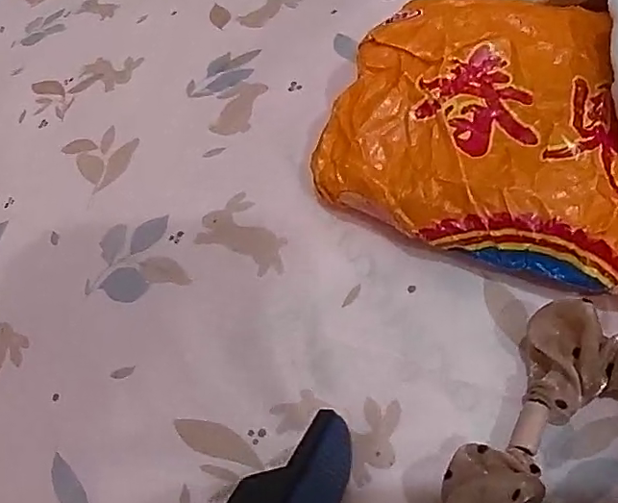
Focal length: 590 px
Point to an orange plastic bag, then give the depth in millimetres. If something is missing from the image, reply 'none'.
column 537, row 157, 130 millimeters
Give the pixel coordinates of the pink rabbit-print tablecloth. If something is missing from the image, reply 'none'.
column 9, row 311
